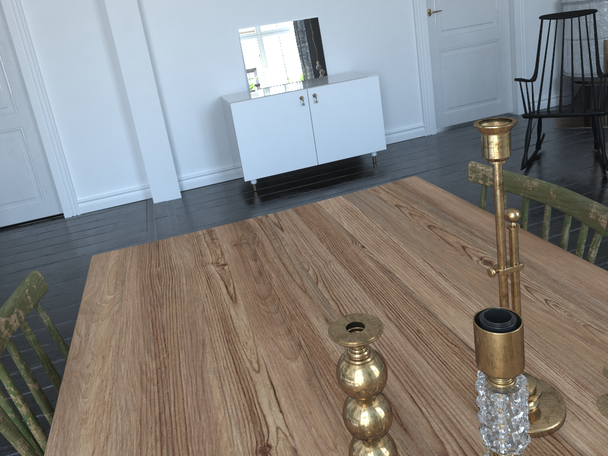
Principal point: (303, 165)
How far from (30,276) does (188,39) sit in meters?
3.35

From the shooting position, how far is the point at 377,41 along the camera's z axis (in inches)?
184

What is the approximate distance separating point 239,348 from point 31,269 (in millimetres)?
2871

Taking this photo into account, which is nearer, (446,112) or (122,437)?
(122,437)

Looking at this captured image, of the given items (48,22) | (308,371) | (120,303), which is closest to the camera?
(308,371)

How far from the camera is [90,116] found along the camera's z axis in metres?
4.13

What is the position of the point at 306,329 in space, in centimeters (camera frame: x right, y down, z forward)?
(0, 31, 98)

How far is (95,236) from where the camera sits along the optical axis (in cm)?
371

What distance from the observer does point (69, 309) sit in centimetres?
272

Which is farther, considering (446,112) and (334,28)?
(446,112)

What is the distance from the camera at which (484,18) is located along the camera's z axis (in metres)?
4.99

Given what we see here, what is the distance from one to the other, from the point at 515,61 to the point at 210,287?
4730mm

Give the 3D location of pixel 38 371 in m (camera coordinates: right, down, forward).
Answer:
(-1.13, 0.88, 2.22)

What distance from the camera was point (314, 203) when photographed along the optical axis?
1615mm

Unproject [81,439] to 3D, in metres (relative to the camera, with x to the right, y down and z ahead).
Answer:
(-0.33, 0.41, 0.78)

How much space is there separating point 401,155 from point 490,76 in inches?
55.8

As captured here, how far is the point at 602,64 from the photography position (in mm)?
4728

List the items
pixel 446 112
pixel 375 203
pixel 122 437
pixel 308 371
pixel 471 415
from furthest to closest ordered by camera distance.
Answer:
pixel 446 112 > pixel 375 203 > pixel 308 371 > pixel 122 437 > pixel 471 415

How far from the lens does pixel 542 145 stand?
417 centimetres

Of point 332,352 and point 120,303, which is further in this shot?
point 120,303

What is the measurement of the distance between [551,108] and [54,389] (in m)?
4.99

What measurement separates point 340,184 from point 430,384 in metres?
3.22

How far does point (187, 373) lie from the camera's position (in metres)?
0.90
